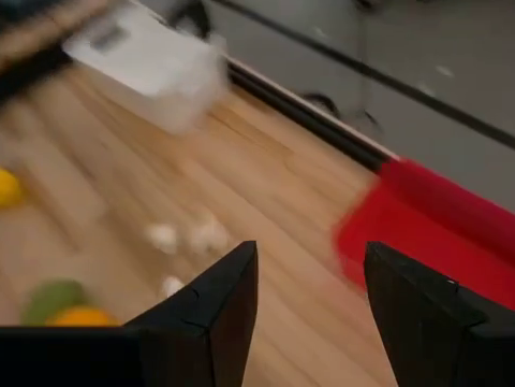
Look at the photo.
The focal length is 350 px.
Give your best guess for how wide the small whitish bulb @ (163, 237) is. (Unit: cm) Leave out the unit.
3.3
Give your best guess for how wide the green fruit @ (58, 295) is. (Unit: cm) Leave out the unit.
3.3
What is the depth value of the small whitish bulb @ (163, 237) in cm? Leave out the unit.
37.8
